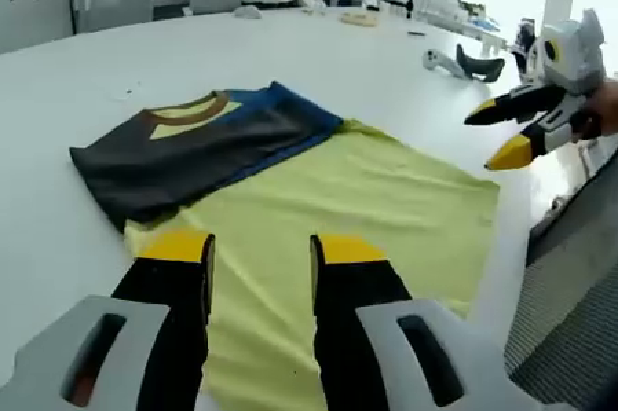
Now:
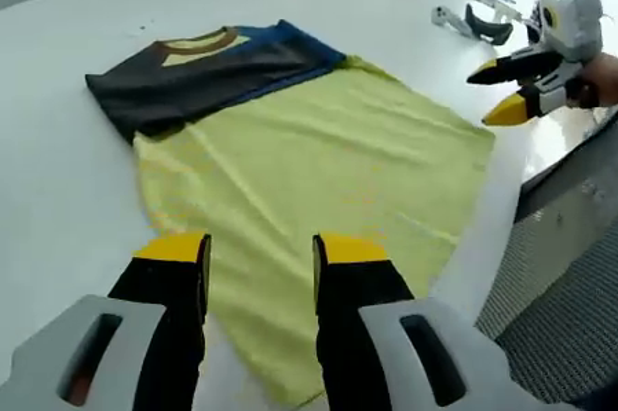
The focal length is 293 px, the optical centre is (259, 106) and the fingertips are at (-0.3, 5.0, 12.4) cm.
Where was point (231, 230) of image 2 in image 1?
[232, 323]
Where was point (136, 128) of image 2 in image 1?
[127, 215]
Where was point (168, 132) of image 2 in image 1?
[161, 218]
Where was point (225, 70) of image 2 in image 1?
[217, 144]
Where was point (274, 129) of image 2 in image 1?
[272, 210]
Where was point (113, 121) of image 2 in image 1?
[101, 205]
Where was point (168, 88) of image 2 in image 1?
[158, 167]
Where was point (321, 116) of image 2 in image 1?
[320, 190]
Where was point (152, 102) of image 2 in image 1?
[141, 184]
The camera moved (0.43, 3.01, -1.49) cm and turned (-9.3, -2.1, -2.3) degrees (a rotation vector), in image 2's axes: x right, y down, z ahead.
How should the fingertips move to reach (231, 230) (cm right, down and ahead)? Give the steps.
Same point in image 1: (232, 323)
Lens distortion: too large to triangulate
Depth by eye ≈ 19.0 cm
Right of the camera ≈ -1.9 cm
Down from the camera ≈ 8.6 cm
Offset = (right, down, depth) − fingertips = (-1.9, 8.6, 19.0) − (-0.3, 5.0, 12.4) = (-1.6, 3.6, 6.6) cm
Between the fingers? no
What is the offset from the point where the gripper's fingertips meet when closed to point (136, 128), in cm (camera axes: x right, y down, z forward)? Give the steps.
Same point in image 1: (127, 215)
Lens distortion: too large to triangulate
Depth by eye ≈ 24.8 cm
Right of the camera ≈ -11.1 cm
Down from the camera ≈ 2.0 cm
Offset = (right, down, depth) − fingertips = (-11.1, 2.0, 24.8) − (-0.3, 5.0, 12.4) = (-10.8, -3.0, 12.4) cm
Between the fingers? no
